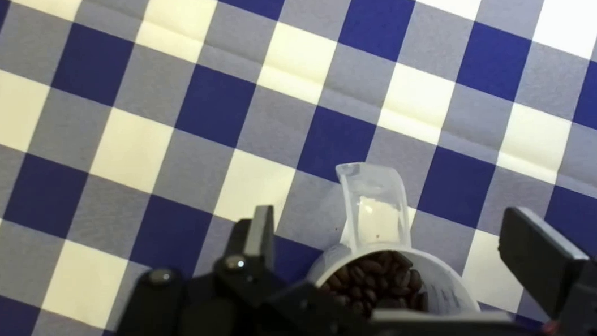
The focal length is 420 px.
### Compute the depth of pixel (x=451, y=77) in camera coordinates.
About 10.6 inches from the camera.

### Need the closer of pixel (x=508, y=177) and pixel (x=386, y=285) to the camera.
Looks like pixel (x=386, y=285).

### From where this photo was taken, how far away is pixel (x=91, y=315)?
Depth: 10.1 inches.

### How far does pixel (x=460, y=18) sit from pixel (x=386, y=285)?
Straight line: 7.1 inches.

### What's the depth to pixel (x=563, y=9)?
The depth is 10.8 inches.

